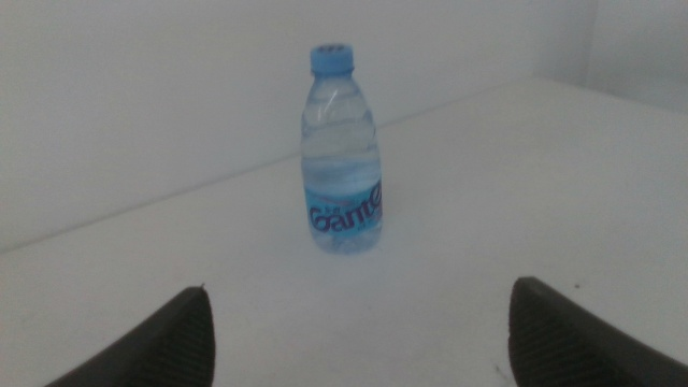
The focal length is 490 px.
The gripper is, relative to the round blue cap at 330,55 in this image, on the right.
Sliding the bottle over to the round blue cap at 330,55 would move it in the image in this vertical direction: up.
